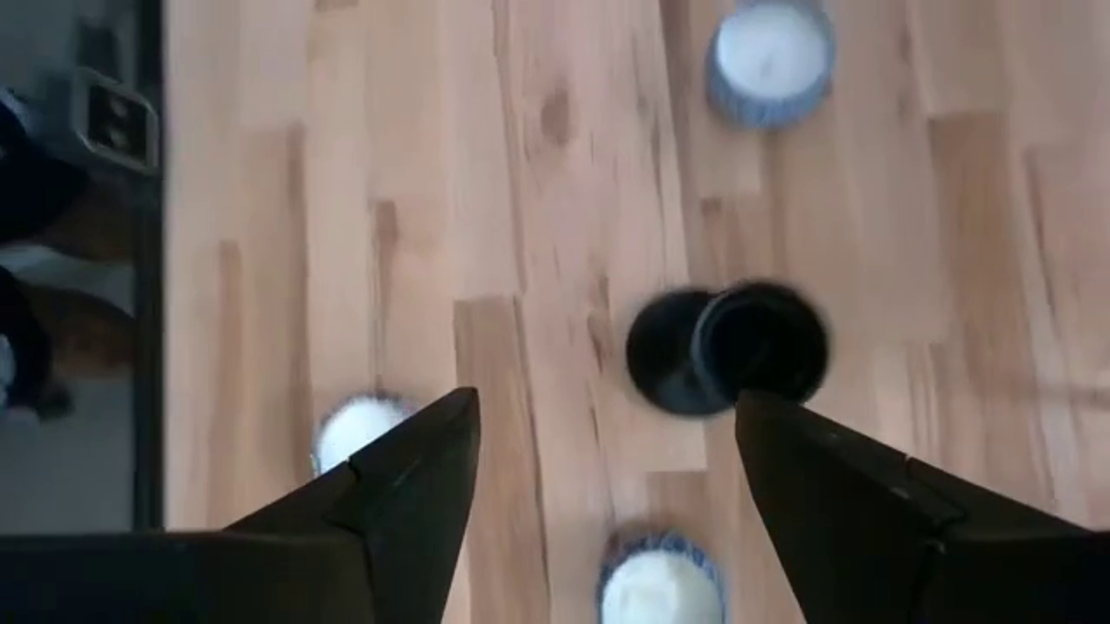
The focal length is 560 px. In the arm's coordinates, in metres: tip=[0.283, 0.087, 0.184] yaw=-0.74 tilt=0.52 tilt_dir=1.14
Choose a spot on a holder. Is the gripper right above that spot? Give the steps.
Holder: at (725, 347)
Going straight down, the gripper lands at: (651, 398)
Gap right in the image ≈ 0.024 m
Gap up in the image ≈ 0.015 m
Image right, in the arm's axes = (cos(yaw), sin(yaw)) = (cos(-0.74), sin(-0.74)) = (0.738, -0.674)
Image up, in the arm's axes = (-sin(yaw), cos(yaw)) = (0.674, 0.738)
Move = gap right × image right + gap up × image up = 0.024 × (0.738, -0.674) + 0.015 × (0.674, 0.738) = (0.028, -0.005) m
New position = tip + move = (0.283, 0.087) + (0.028, -0.005) = (0.311, 0.082) m
Length of the move = √(0.028² + (-0.005)²) = 0.028 m
Lined up (within 0.02 m)? 0.028 ≥ 0.02, so no
